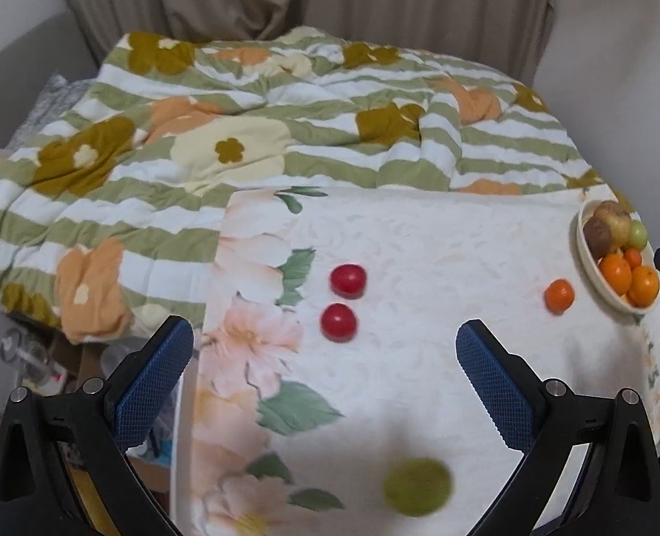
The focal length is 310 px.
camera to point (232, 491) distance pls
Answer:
Close to 20.6 cm.
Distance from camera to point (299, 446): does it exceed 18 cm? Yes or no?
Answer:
yes
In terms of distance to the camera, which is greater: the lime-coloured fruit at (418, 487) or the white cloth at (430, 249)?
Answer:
The white cloth lies farther out.
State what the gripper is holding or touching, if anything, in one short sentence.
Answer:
The gripper is open and isn't holding anything.
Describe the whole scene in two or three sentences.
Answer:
A table with a pale floral covering stands beside a bed with a green and white striped, flower-patterned quilt. Two red round objects, a small orange one and a yellow-green one lie on the table, with a white bowl of fruit at the right edge. Two dark gripper fingers with blue textured pads reach in from the bottom, and curtains hang behind the bed.
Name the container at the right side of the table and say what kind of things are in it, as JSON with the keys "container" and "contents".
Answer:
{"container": "white bowl", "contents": "assorted fruit"}
